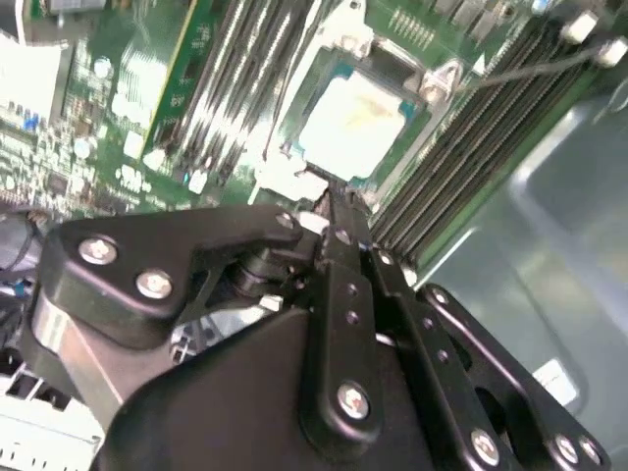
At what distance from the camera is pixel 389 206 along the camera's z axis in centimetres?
22.7

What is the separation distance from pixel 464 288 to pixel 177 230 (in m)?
0.173

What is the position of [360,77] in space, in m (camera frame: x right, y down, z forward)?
(0.023, -0.074, 0.183)

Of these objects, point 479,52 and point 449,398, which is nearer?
point 449,398

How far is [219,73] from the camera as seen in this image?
0.187 metres

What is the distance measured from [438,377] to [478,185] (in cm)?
16.6

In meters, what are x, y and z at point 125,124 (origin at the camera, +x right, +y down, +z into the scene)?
(-0.099, -0.058, 0.205)

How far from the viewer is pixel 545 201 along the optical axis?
19.0 centimetres

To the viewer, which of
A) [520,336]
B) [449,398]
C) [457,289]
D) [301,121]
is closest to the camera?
[449,398]

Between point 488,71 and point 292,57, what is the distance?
0.094 metres

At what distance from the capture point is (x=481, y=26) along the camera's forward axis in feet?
0.565

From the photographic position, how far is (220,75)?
18.8cm

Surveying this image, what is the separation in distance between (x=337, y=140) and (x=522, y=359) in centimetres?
13.1

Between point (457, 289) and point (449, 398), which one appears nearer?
point (449, 398)

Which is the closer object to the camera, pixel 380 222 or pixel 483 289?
pixel 483 289

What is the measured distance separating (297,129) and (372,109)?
0.126ft

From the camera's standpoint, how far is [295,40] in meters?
0.180

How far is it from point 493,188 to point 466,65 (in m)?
0.071

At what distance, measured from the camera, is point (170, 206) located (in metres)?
0.232

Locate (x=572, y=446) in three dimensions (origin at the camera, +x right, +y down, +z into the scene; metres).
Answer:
(0.055, 0.045, 0.081)

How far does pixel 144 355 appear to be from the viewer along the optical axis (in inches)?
2.63

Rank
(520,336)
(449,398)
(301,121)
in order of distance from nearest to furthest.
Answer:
(449,398) < (520,336) < (301,121)

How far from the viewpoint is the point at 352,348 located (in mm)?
74
